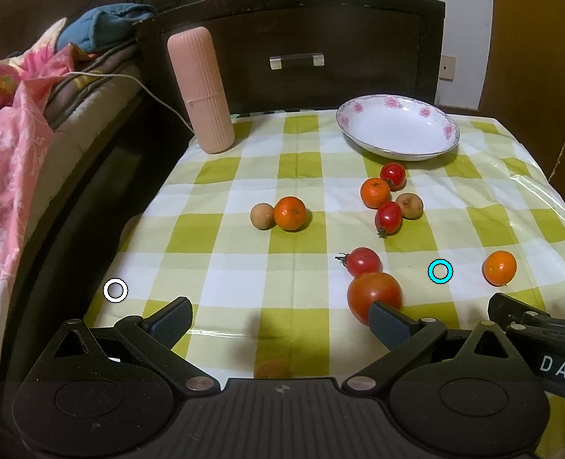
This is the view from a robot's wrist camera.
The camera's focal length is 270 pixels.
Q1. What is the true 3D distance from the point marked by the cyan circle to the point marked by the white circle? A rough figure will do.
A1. 329 mm

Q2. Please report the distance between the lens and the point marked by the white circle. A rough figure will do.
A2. 247 mm

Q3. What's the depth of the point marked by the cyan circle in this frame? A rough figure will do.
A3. 227 mm

